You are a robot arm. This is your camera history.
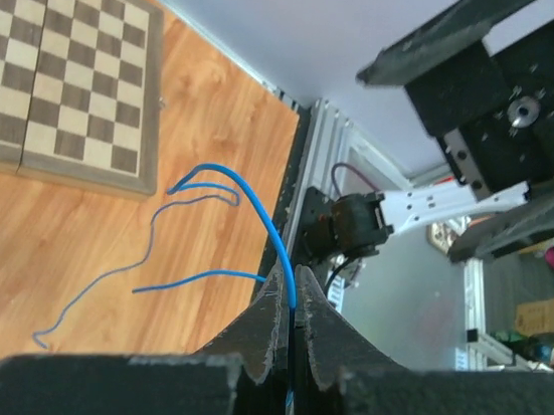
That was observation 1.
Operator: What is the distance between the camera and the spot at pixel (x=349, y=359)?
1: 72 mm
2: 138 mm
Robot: 1
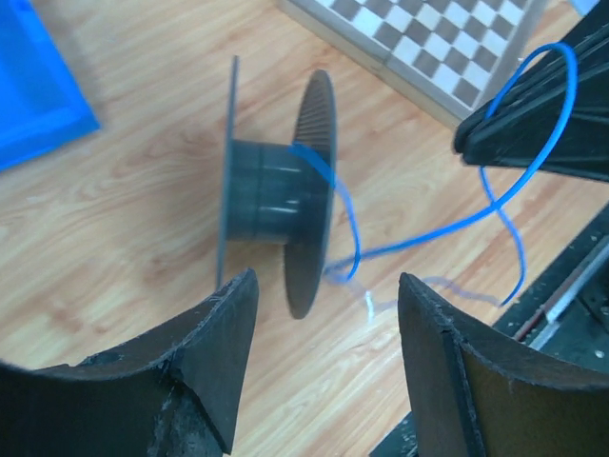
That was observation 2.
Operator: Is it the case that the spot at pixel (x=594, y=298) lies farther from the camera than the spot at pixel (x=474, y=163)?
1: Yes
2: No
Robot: 1
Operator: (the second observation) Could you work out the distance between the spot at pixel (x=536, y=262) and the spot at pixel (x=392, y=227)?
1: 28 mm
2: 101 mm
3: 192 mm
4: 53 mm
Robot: 3
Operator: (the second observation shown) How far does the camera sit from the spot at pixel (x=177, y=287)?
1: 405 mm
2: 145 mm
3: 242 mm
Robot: 1
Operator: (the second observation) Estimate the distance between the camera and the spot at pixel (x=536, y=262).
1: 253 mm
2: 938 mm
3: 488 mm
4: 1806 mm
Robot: 3
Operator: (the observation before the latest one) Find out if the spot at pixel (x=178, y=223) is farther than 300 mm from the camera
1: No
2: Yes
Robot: 2
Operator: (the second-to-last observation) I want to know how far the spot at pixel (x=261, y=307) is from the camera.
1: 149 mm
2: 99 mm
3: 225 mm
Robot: 2
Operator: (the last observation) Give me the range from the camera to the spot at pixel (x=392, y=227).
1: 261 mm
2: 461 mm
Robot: 2
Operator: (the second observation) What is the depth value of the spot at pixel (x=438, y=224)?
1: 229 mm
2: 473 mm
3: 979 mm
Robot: 2
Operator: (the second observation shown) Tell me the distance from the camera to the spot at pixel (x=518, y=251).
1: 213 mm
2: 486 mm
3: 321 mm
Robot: 2
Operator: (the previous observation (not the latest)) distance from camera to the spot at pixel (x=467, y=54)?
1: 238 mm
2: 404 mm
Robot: 1
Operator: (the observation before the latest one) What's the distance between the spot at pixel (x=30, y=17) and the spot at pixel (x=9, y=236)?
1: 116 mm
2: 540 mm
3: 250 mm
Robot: 3
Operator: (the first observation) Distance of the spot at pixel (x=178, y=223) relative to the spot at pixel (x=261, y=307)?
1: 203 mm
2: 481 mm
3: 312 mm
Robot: 2
